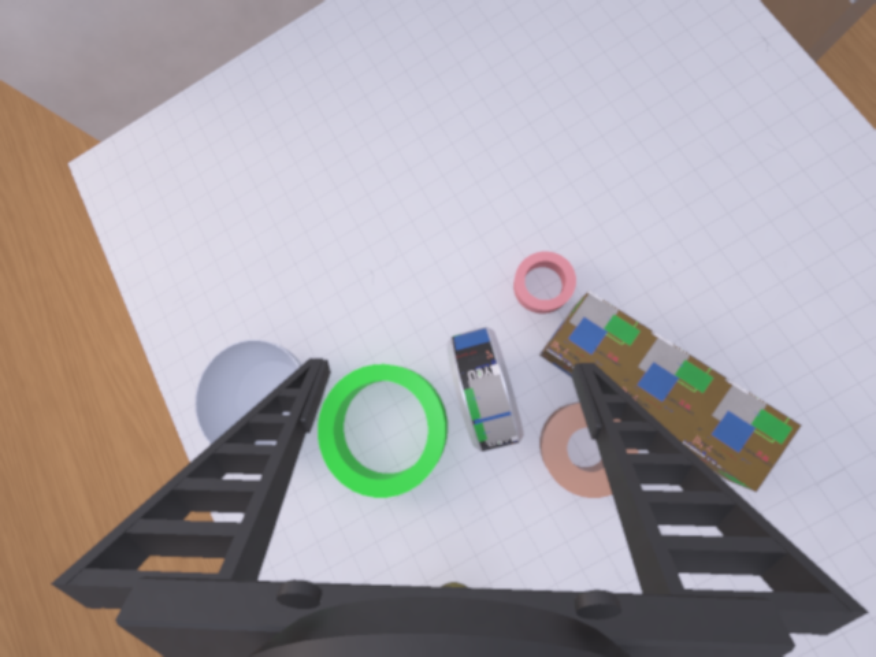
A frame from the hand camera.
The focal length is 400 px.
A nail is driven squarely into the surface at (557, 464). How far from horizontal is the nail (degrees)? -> approximately 90 deg
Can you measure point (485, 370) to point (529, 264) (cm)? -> approximately 11.3 centimeters
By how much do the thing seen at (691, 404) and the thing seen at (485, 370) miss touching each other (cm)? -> approximately 3.1 centimeters
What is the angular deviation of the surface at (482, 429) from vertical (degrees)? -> approximately 54 deg
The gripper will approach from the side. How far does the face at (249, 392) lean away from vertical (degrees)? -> approximately 90 deg
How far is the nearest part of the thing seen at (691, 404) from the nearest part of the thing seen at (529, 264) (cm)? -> approximately 0.6 centimeters
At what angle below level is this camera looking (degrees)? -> approximately 79 deg
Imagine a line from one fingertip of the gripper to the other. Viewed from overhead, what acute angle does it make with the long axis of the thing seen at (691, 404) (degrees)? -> approximately 35 deg
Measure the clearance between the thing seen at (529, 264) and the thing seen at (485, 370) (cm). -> approximately 3.8 centimeters
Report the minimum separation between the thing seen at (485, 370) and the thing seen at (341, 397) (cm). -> approximately 1.9 centimeters
